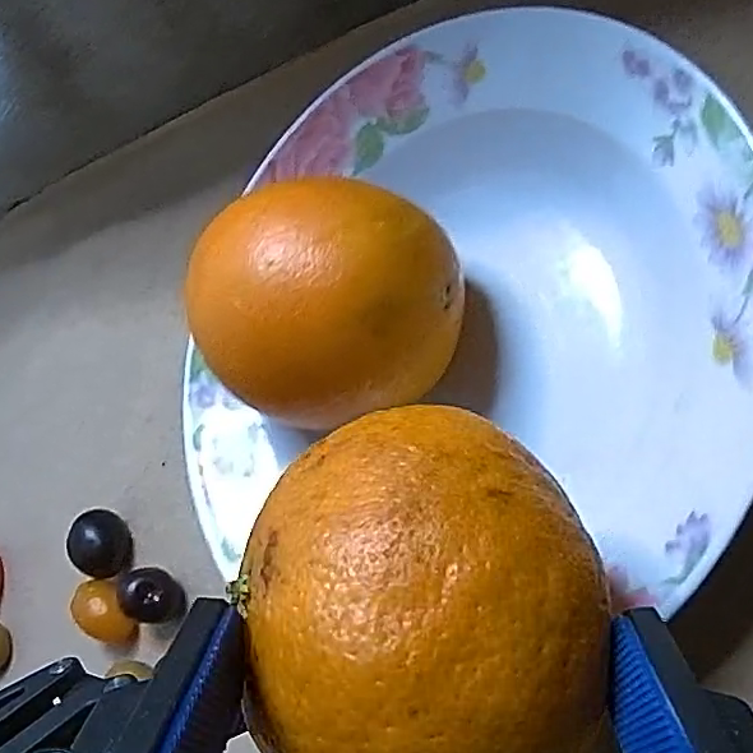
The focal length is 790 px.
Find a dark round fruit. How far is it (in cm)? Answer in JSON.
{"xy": [102, 544], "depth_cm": 28.5}
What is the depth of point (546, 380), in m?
0.194
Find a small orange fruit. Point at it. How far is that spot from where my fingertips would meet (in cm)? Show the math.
Where the fingertips would meet: pixel (425, 638), depth ≈ 12.9 cm
Small orange fruit: pixel (322, 291), depth ≈ 17.2 cm
Forward = object depth − fingertip depth = 17.2 − 12.9 = 4.3 cm
Right of the fingertips ≈ -2.3 cm
Down from the fingertips ≈ -6.5 cm
Distance = √(forward² + right² + down²) = √(4.3² + (-2.3)² + (-6.5)²) = 8.1 cm
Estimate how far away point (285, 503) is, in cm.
12.0
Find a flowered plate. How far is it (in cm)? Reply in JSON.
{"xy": [605, 199], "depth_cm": 18.5}
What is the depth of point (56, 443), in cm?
34.2
